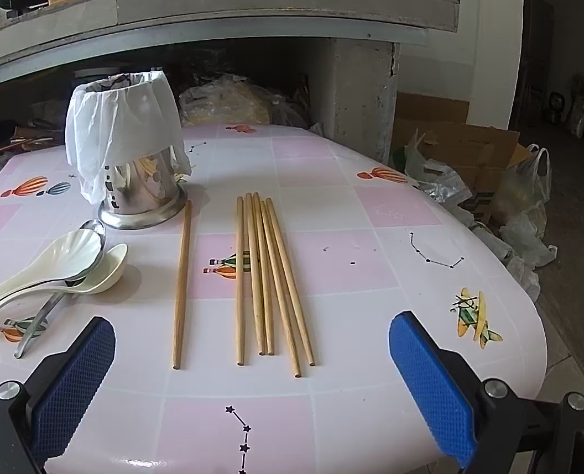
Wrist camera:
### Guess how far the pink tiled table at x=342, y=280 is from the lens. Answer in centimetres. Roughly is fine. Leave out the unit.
32

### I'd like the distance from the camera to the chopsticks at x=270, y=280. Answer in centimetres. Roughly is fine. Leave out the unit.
31

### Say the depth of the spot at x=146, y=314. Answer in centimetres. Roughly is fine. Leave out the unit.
27

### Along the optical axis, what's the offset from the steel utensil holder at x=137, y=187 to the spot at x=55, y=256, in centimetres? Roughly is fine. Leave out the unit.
-6

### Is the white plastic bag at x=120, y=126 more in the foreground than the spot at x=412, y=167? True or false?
true

